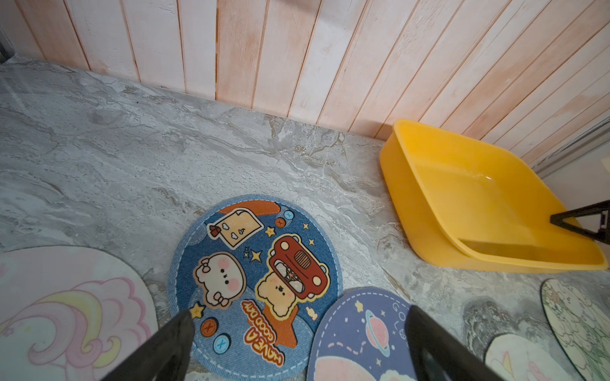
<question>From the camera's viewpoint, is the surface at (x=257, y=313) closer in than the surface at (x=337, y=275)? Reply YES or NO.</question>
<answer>YES</answer>
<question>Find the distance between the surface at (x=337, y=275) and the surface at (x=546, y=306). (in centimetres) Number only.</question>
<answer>35.6</answer>
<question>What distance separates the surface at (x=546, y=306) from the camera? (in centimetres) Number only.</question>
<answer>33.1</answer>
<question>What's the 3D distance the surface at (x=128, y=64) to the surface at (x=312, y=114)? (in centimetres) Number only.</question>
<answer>31.1</answer>
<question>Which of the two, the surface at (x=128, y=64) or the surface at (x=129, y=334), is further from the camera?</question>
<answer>surface at (x=128, y=64)</answer>
